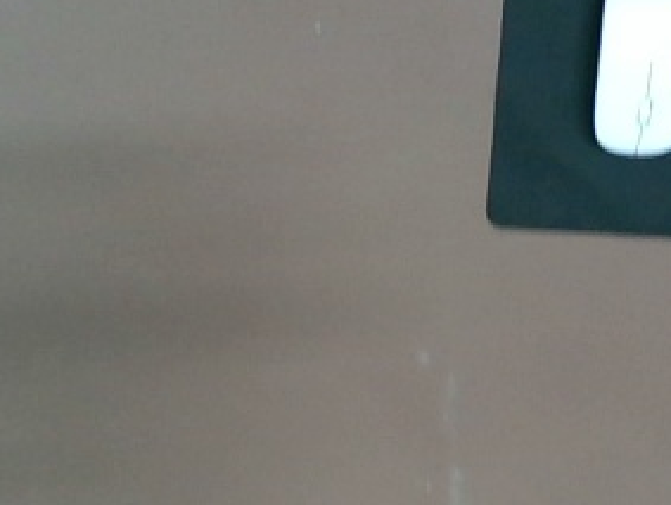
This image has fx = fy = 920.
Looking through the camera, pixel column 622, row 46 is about 0.507 m away.
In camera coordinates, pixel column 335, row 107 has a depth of 0.543 m.
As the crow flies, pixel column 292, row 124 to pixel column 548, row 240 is 0.171 m.
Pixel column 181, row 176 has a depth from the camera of 0.562 m.
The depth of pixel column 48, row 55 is 0.547 m.
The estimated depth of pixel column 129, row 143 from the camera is 0.559 m.
